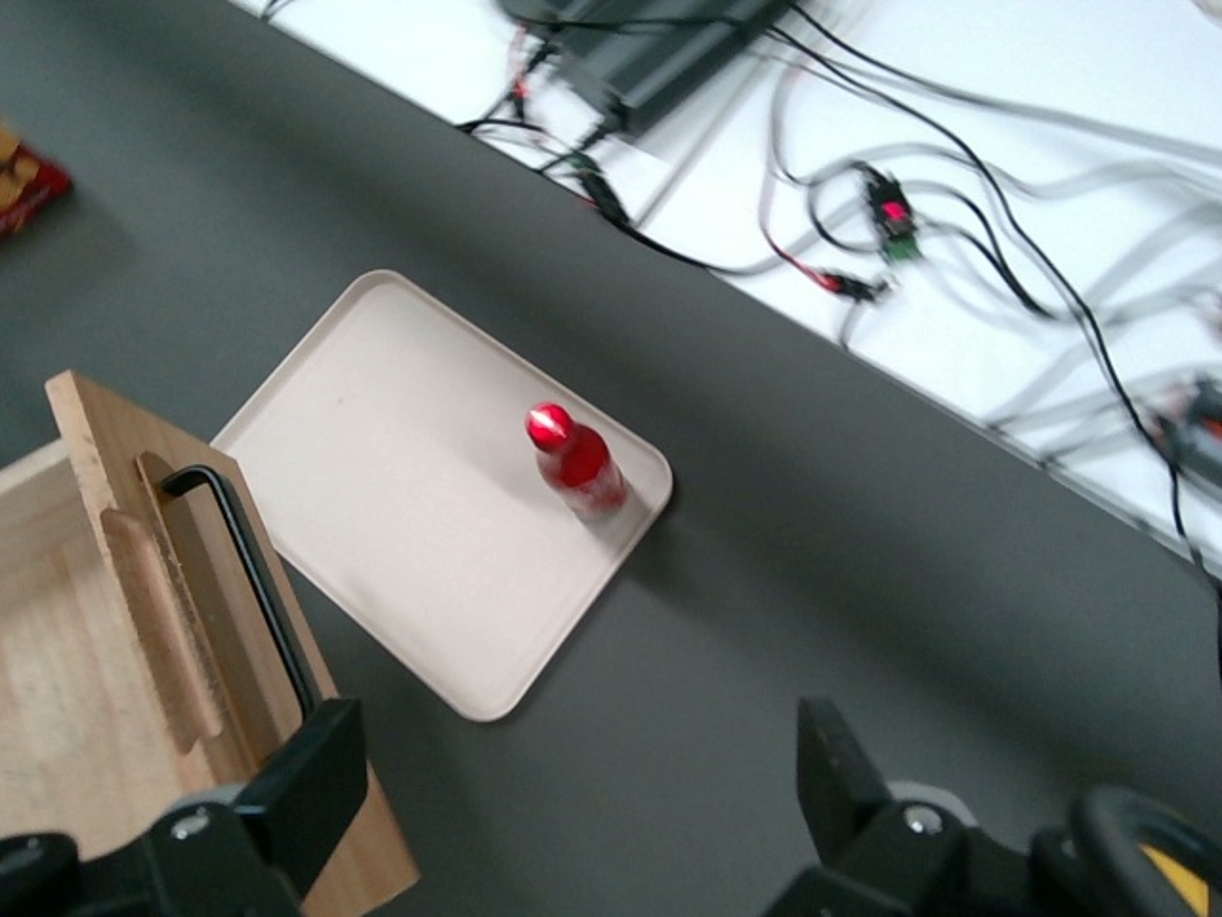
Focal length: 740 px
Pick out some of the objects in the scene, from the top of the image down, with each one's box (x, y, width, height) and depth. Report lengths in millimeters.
beige tray: [214, 271, 458, 449]; 680 mm
wooden drawer: [0, 373, 418, 542]; 351 mm
red bottle: [527, 403, 101, 115]; 506 mm

